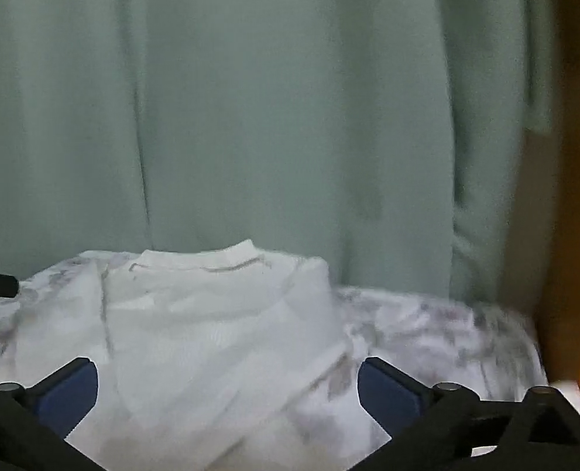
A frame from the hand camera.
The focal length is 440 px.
Query: How far back from the lens is the garment at (x=219, y=333)? Roughly is fine. Don't use digits.
Result: Four hundred fifteen millimetres
Query: Not the pixel distance, the real one: how far is the garment at (x=219, y=333) from pixel (x=73, y=323)? Roughly is fine. Don't use digits.
Result: One hundred sixty-three millimetres
Query: Figure out whether pixel (x=165, y=261) or pixel (x=231, y=105) is nearer the camera.
Result: Pixel (x=231, y=105)
Query: Camera-to-pixel (x=384, y=89) range? Roughly is fine. Don't use digits.
Result: Three hundred ninety-seven millimetres
